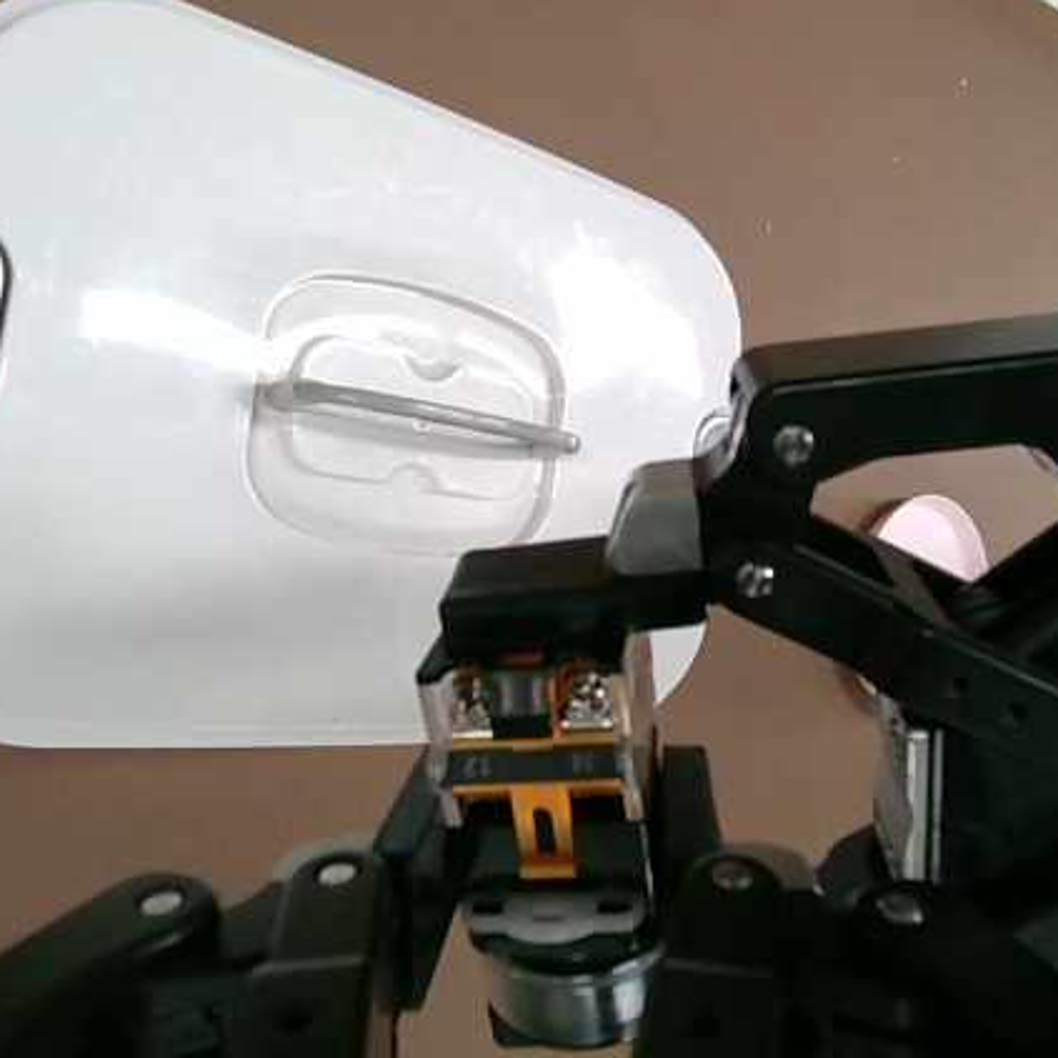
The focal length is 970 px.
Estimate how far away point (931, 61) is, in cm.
80.9
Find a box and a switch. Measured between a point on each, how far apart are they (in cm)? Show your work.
Box: at (138, 508), depth ≈ 29.7 cm
Switch: at (539, 771), depth ≈ 12.3 cm
Offset in the image plane ≈ 14.0 cm
Depth offset = 29.7 − 12.3 = 17.4 cm
Total distance = √(offset in the image plane² + depth offset²) = √(14.0² + 17.4²) = 22.3 cm
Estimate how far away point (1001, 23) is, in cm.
87.6
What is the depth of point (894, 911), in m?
0.11
